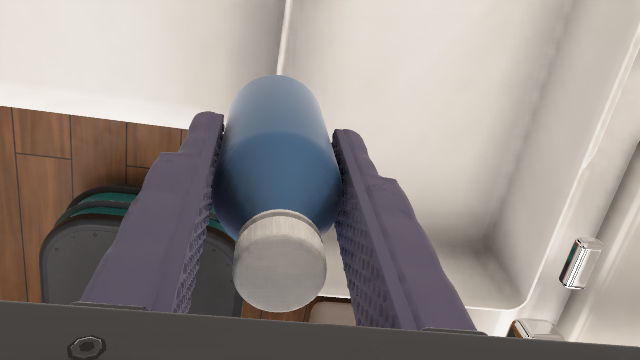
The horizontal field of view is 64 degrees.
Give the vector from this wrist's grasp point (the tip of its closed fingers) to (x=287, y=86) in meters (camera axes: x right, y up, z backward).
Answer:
(0.004, 0.027, -0.010)

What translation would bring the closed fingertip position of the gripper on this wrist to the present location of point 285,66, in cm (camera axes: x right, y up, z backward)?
(-0.8, 7.2, -17.4)

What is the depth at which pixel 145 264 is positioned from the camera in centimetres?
10.3

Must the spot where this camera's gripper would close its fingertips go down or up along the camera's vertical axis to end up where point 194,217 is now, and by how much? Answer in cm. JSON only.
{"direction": "down", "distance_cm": 2.2}

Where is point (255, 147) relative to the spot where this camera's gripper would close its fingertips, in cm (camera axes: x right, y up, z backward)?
(-0.2, -0.3, 5.0)

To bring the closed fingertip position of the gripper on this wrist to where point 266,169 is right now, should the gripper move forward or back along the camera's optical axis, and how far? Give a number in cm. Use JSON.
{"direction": "back", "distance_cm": 5.6}

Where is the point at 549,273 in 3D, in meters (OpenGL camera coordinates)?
(0.291, -0.119, -0.649)

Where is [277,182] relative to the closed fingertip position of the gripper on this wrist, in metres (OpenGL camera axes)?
(0.005, -0.013, 0.059)

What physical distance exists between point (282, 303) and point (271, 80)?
12.0cm

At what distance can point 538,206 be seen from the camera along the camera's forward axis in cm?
39.7

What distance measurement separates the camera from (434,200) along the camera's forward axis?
445mm

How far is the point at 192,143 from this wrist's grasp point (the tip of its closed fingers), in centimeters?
4.8

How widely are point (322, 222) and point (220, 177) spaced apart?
0.115ft

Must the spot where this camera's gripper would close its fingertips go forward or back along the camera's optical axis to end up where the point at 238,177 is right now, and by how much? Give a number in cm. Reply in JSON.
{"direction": "back", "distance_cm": 5.3}

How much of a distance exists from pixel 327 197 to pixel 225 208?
0.103 feet

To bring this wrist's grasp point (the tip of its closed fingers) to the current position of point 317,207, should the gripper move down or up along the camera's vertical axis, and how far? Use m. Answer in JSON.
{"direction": "down", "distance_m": 0.021}

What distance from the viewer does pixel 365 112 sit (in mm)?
405

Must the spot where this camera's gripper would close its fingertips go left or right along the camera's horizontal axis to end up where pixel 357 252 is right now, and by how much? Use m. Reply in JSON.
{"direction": "right", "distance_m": 0.028}

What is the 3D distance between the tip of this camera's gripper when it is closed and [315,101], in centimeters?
3.4

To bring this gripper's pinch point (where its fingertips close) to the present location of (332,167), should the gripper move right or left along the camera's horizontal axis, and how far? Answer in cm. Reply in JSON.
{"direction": "right", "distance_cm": 2.2}
